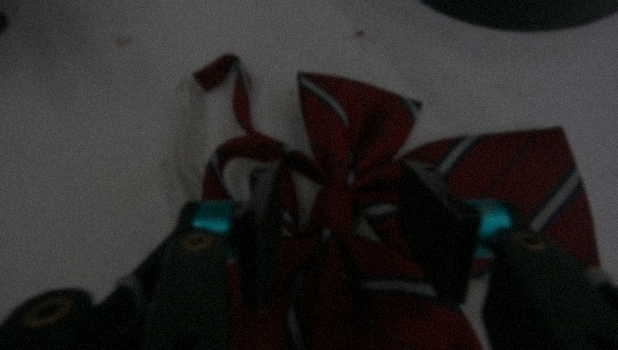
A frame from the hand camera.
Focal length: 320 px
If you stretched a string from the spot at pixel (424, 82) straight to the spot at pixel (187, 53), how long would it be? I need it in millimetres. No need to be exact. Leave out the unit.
128

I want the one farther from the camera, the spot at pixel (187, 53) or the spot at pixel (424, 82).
spot at pixel (187, 53)

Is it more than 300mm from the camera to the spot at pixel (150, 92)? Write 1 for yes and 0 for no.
0

